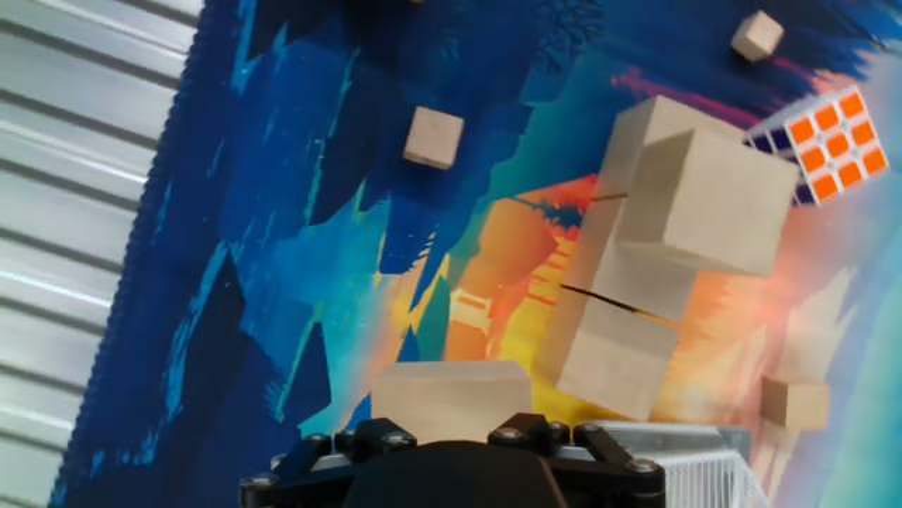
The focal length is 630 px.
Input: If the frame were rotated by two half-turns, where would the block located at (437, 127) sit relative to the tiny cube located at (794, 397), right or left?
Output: left
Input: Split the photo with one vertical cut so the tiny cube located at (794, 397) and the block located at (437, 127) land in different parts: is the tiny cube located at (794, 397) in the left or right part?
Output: right
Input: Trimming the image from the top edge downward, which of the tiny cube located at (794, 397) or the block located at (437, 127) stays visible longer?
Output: the tiny cube
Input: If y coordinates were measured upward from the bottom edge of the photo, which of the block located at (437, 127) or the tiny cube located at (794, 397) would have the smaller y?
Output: the tiny cube
